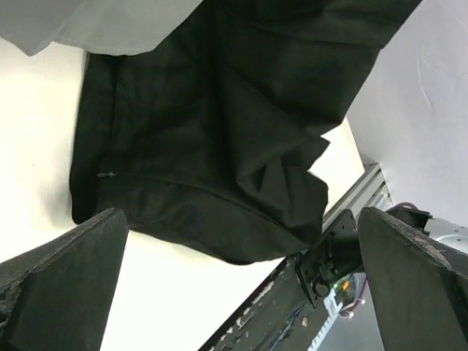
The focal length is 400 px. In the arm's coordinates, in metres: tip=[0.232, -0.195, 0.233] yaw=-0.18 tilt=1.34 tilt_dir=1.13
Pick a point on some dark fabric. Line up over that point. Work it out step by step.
Dark fabric: pixel (208, 113)
Spot straight below the gripper: (13, 258)
Error right in the picture ≈ 0.141 m
Error up in the picture ≈ 0.152 m
Picture right, in the arm's axes = (cos(yaw), sin(yaw)) = (cos(-0.18), sin(-0.18)) = (0.984, -0.179)
Picture up, in the arm's axes = (-sin(yaw), cos(yaw)) = (0.179, 0.984)
Move = error right × picture right + error up × picture up = 0.141 × (0.984, -0.179) + 0.152 × (0.179, 0.984) = (0.166, 0.124) m
Goal = tip + move = (0.232, -0.195) + (0.166, 0.124) = (0.398, -0.071) m
Distance to move = √(0.166² + 0.124²) = 0.207 m
Lined up before the move (within 0.02 m)? 0.207 ≥ 0.02, so no
